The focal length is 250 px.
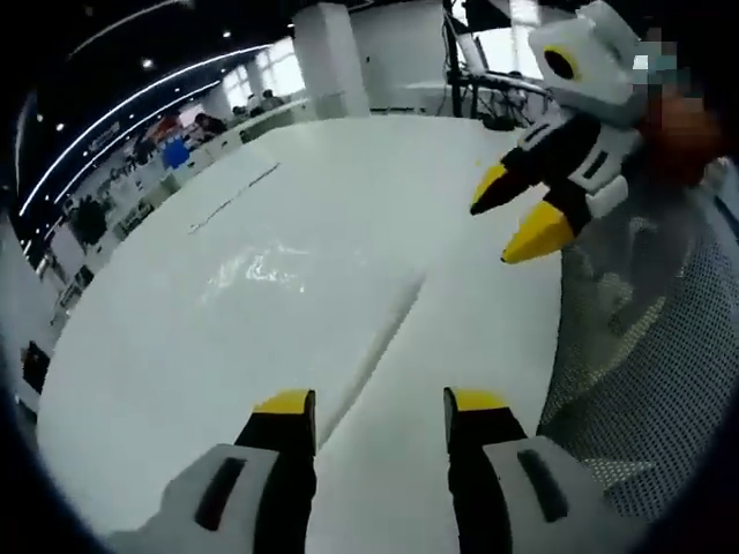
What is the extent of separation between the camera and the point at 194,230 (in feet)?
1.303

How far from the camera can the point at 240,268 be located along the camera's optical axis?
0.282 m

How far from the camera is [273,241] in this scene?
1.005ft

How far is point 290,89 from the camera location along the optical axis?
3785 millimetres

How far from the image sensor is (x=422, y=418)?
14.6 centimetres

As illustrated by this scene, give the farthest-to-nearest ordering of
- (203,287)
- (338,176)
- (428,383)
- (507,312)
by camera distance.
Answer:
(338,176) > (203,287) > (507,312) > (428,383)

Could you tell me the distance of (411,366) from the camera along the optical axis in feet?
0.568

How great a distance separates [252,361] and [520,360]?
0.227m

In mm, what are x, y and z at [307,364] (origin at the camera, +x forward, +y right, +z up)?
(186, -55, -71)

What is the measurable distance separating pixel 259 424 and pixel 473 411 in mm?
82

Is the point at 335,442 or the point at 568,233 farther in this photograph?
the point at 335,442

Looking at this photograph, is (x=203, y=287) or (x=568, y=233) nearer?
(x=568, y=233)

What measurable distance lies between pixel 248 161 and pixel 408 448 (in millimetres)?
839

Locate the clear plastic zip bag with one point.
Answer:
(288, 299)

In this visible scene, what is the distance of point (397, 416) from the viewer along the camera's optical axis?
5.88 inches

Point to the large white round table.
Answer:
(173, 368)

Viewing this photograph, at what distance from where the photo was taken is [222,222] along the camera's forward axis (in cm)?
38.6

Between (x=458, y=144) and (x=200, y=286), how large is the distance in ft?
1.820

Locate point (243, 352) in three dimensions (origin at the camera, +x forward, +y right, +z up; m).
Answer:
(0.199, -0.124, -0.071)
